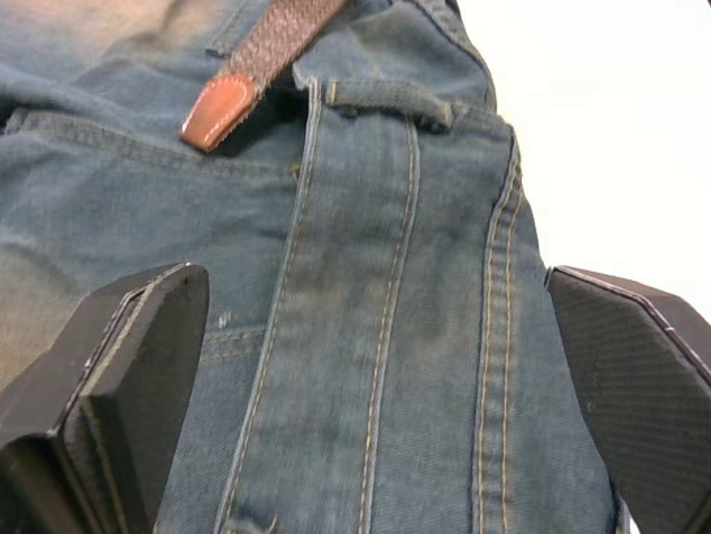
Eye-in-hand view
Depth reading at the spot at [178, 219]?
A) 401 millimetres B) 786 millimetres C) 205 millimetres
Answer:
C) 205 millimetres
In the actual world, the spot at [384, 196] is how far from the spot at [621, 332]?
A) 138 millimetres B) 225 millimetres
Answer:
A) 138 millimetres
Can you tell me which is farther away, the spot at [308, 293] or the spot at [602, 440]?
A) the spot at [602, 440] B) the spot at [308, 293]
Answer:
B) the spot at [308, 293]
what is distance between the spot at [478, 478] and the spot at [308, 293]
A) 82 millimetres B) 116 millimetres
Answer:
A) 82 millimetres
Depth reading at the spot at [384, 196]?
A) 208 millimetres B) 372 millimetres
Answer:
A) 208 millimetres
